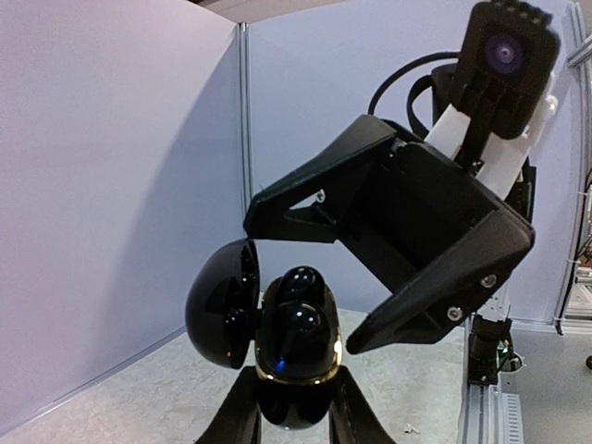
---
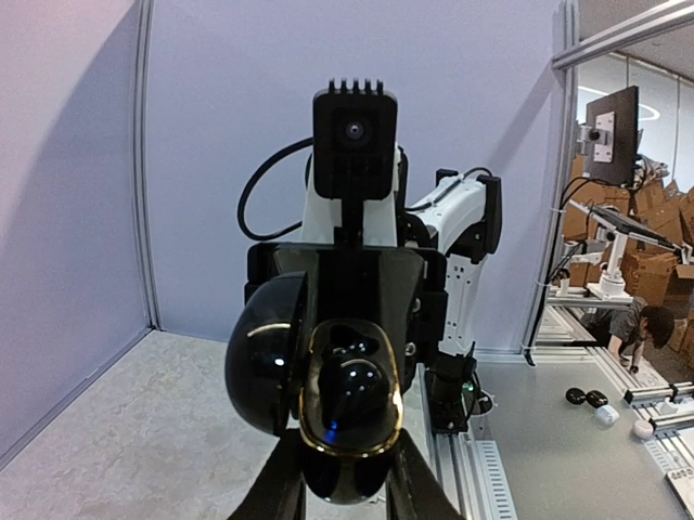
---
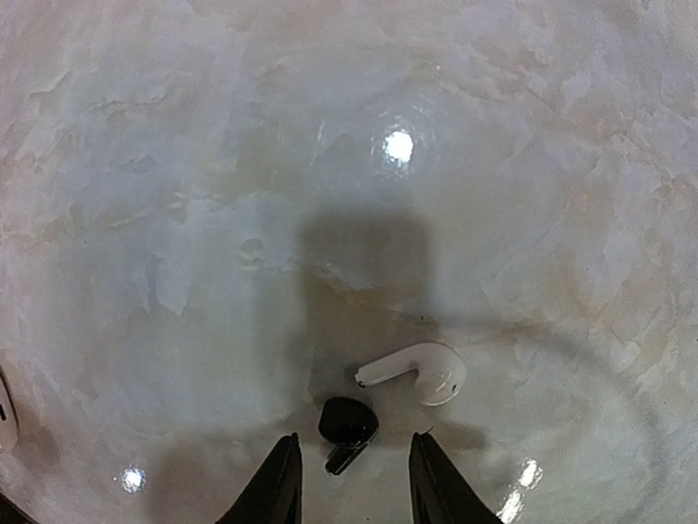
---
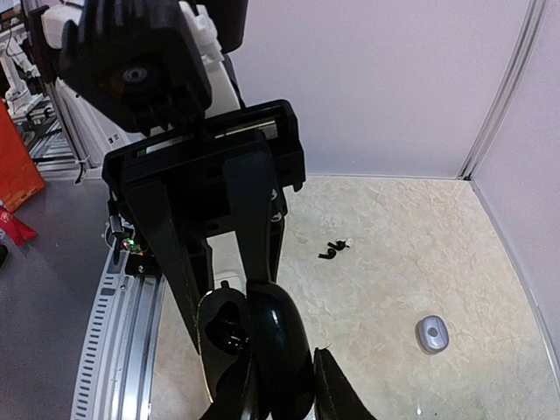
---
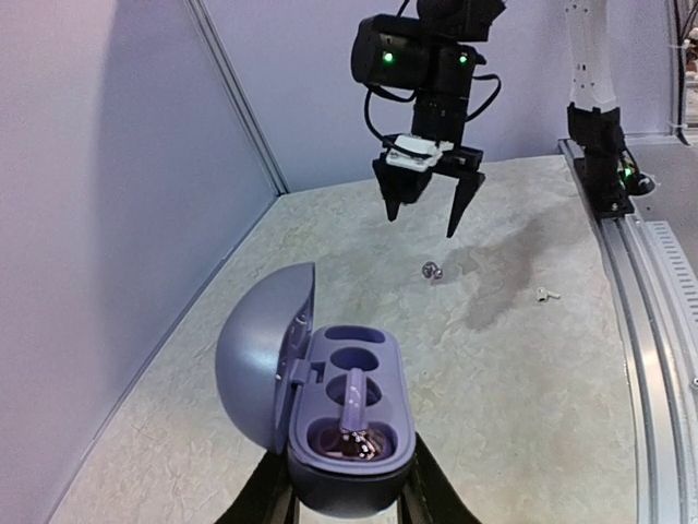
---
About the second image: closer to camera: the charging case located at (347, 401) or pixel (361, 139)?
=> The charging case located at (347, 401)
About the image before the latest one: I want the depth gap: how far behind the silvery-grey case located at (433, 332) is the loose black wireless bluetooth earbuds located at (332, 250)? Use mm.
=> 122 mm
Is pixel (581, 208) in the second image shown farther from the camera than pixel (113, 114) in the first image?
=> Yes
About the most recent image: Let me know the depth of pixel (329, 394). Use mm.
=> 85 mm
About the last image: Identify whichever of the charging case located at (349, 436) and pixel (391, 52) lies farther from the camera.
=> Pixel (391, 52)
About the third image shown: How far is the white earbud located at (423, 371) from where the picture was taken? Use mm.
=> 107 mm
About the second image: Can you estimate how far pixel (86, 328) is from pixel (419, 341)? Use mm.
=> 800 mm
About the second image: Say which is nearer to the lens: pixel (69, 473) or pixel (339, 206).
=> Pixel (339, 206)
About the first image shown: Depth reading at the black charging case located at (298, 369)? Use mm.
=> 79 mm
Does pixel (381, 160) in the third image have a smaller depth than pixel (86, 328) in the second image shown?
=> Yes
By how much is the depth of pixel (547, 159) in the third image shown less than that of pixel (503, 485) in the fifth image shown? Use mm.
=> 169 mm
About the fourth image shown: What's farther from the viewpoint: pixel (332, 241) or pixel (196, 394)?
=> Pixel (332, 241)
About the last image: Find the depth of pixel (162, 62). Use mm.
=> 670 mm
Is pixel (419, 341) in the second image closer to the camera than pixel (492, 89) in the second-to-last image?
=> Yes
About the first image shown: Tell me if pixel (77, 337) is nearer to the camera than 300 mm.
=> No
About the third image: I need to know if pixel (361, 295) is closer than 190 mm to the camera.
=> Yes
